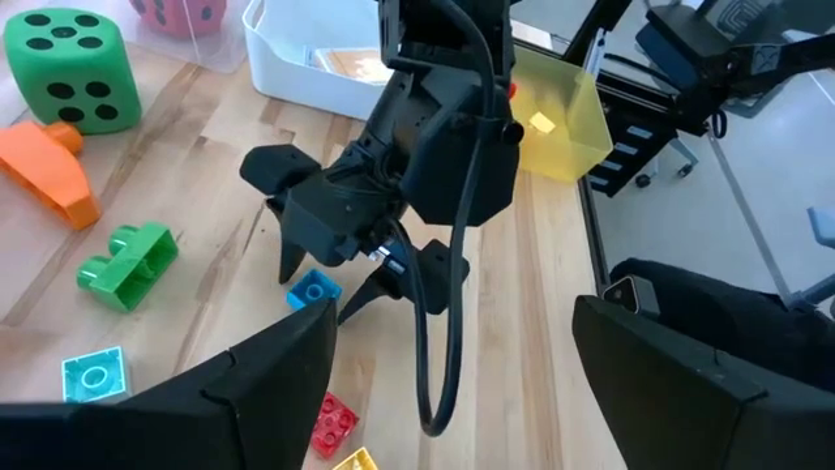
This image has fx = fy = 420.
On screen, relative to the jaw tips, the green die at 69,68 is higher.
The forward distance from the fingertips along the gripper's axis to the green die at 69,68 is 27.0 cm.
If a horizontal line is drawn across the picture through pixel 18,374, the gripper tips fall above it.
